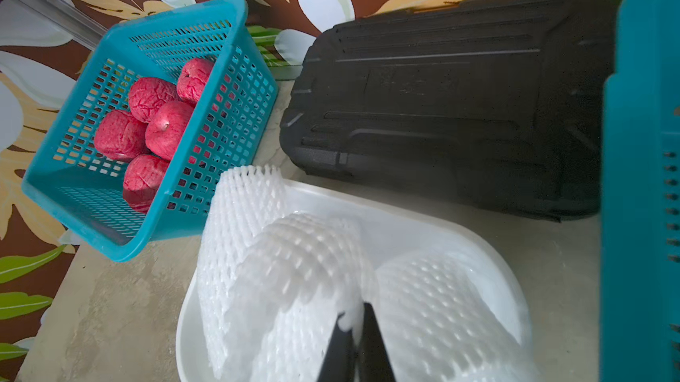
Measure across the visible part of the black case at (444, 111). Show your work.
Physical size: about 13.8 cm
Opposite edges: (436, 196), (456, 6)
Apparent size = sqrt((456 - 436)^2 + (196 - 6)^2) = 191 px
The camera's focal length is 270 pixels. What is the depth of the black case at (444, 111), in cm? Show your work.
Distance from the camera = focal length * physical size / apparent size = 270 * 13.8 / 191 = 19.5 cm
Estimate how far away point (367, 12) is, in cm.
27.7
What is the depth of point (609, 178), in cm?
10.6
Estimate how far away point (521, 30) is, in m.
0.180
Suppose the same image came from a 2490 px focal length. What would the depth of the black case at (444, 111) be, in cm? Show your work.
Distance from the camera = focal length * physical size / apparent size = 2490 * 13.8 / 191 = 179.9 cm
